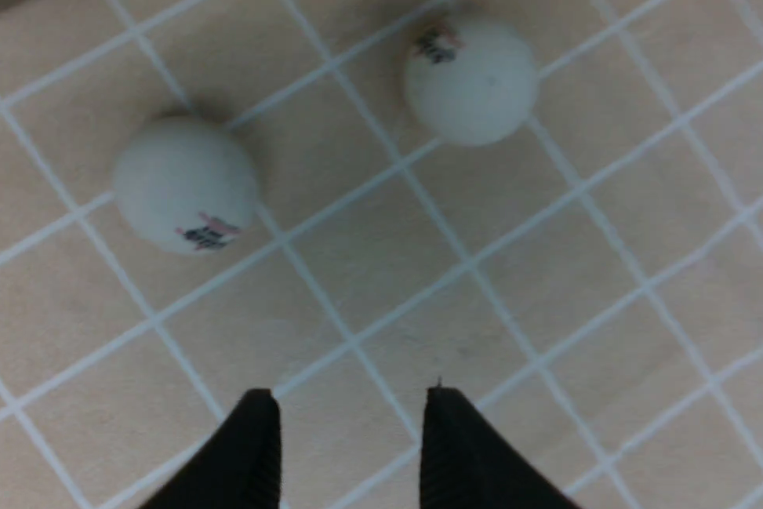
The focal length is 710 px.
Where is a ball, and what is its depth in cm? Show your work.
Position in the image: (184, 176)
Opposite edges: (135, 136), (237, 237)
Apparent span = √((237 - 135)² + (237 - 136)²) = 144 px
Physical span ≈ 3.8 cm
Depth = focal length × physical span / apparent span = 710 × 3.8 / 144 = 18.7 cm
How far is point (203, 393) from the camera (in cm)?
21.7
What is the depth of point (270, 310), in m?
0.222
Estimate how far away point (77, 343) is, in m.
0.212
